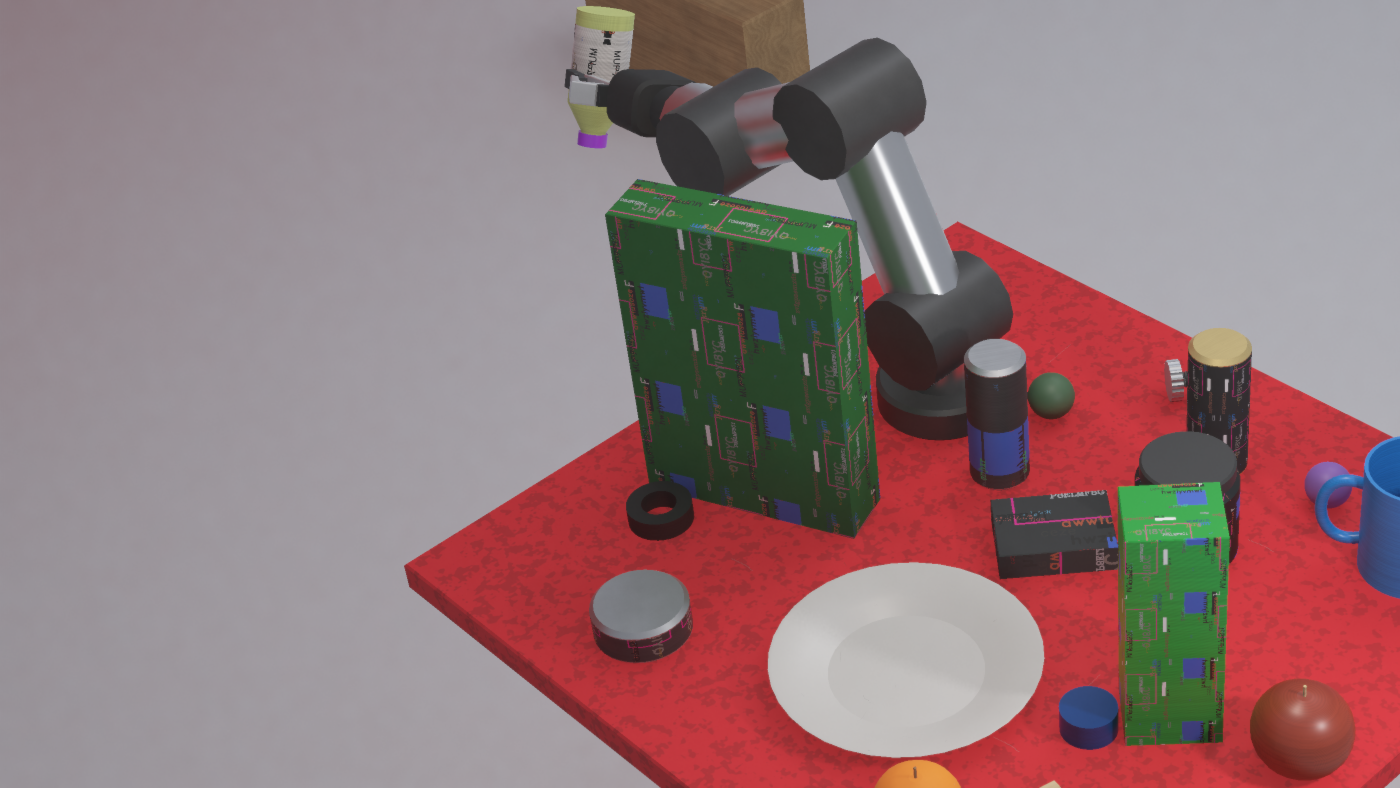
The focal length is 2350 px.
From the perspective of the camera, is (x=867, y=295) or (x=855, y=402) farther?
(x=867, y=295)

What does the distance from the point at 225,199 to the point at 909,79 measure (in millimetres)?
2071

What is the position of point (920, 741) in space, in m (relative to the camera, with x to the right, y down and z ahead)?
(0.172, 0.271, 1.831)

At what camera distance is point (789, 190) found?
3.711 metres

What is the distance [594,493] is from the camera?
7.007ft

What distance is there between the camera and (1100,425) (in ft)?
6.992

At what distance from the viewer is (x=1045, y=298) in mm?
2293

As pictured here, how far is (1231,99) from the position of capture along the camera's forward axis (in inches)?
148.64

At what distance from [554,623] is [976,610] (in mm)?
359

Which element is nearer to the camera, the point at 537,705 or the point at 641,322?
the point at 641,322

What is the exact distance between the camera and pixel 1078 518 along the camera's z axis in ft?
6.546

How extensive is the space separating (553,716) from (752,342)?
1.014 metres

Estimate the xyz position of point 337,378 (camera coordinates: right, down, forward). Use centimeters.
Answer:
(-53.3, -2.3, 344.9)

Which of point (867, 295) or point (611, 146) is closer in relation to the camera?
point (867, 295)

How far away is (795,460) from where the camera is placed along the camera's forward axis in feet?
6.631

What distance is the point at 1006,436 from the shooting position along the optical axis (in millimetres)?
2034

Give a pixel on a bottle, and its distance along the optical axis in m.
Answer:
[599,60], 2.328 m

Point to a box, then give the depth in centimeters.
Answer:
(748, 353), 197.0 centimeters

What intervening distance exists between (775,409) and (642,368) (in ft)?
0.422
